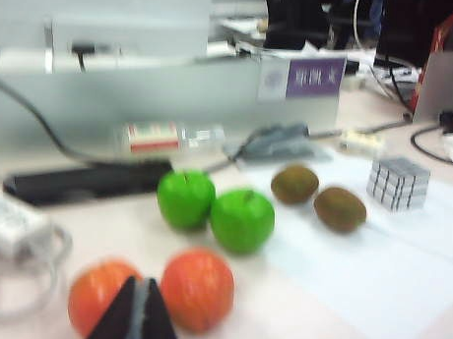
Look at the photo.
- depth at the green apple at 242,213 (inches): 20.8
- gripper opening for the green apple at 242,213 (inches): 3.0
